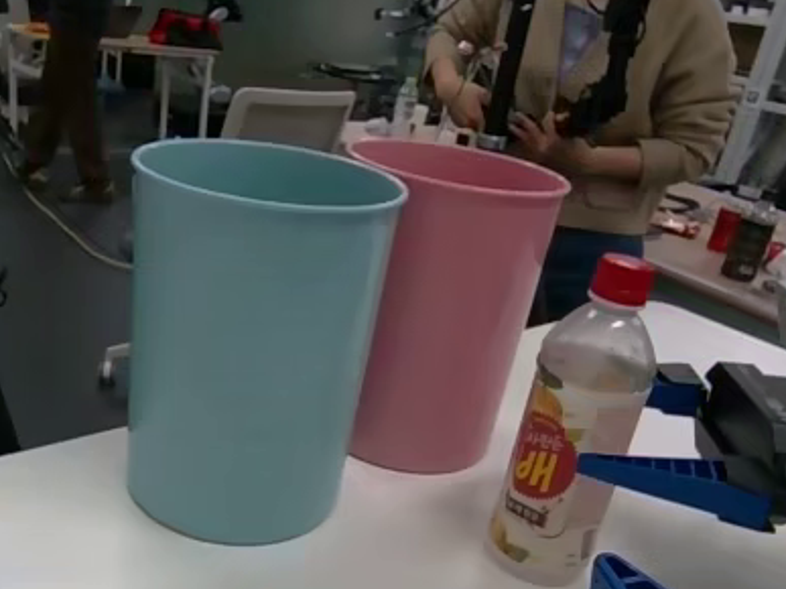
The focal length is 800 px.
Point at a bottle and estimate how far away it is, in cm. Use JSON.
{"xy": [598, 376], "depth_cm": 41.7}
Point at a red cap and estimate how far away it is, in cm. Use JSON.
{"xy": [620, 281], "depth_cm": 41.3}
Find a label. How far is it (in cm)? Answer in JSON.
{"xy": [543, 506], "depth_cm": 45.4}
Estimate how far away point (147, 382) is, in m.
0.44
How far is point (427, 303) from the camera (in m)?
0.51
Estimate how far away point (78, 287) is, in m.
2.96
